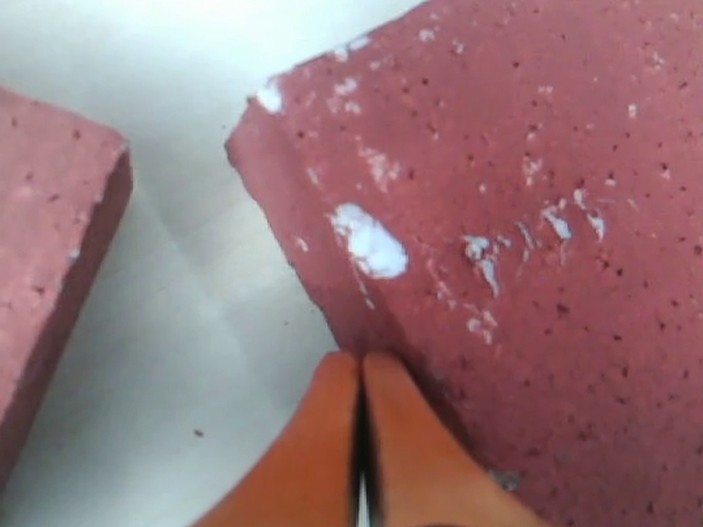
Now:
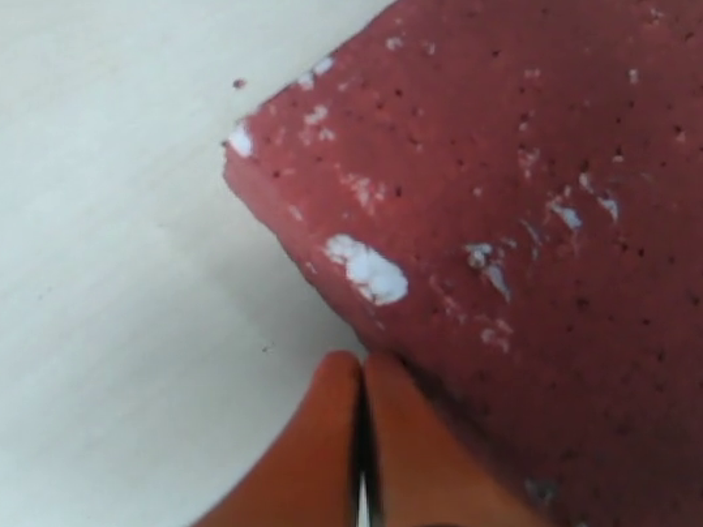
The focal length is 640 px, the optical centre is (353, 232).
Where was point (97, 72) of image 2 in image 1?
out of view
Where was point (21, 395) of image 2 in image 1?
hidden
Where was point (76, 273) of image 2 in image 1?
hidden
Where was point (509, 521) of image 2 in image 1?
on the gripper
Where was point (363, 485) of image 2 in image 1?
on the gripper
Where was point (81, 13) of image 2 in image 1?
out of view
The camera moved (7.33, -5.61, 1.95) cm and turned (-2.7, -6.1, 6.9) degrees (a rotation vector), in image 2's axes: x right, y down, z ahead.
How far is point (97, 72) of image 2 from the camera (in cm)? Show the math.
Same point in image 1: out of view, so can't triangulate
Estimated depth ≈ 14.4 cm
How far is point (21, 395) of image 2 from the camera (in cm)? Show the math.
Same point in image 1: hidden, so can't triangulate
Estimated depth ≈ 13.6 cm
